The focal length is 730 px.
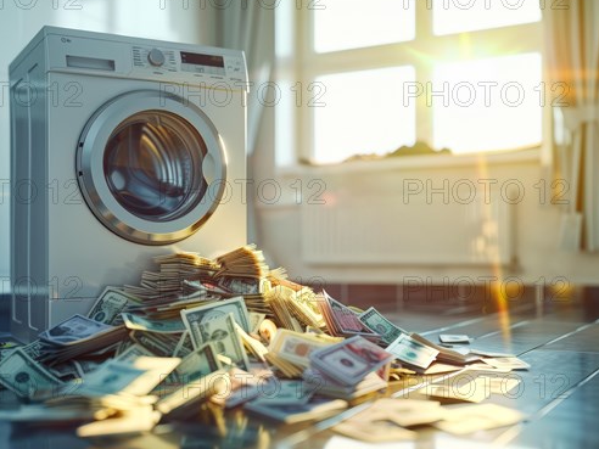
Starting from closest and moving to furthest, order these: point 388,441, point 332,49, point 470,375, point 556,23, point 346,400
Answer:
point 388,441
point 346,400
point 470,375
point 556,23
point 332,49

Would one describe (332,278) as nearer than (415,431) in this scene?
No

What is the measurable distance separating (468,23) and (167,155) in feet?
7.94

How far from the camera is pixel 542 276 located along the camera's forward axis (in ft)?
12.7

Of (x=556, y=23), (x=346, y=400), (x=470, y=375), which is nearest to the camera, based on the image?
(x=346, y=400)

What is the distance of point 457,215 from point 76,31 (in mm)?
2382

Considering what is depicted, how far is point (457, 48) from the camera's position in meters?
4.20

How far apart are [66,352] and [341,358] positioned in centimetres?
68

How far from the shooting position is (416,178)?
414 cm

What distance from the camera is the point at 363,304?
165 inches

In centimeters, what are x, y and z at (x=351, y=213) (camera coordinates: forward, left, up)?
(423, -30, 6)

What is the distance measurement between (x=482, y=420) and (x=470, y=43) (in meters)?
3.20

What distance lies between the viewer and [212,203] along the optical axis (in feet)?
8.08

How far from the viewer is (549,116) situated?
3840 millimetres

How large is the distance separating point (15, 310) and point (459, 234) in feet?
7.85

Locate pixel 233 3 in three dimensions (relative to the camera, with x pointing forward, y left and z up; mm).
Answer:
(4690, 430, 1434)

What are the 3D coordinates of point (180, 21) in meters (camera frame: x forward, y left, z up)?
(4.46, 0.73, 1.25)

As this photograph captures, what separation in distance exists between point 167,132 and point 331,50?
2400mm

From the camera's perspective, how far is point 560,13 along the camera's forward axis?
3.73 meters

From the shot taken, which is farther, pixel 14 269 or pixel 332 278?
pixel 332 278

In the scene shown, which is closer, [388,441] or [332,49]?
[388,441]

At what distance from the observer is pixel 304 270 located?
4.49m

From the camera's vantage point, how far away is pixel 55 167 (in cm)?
218
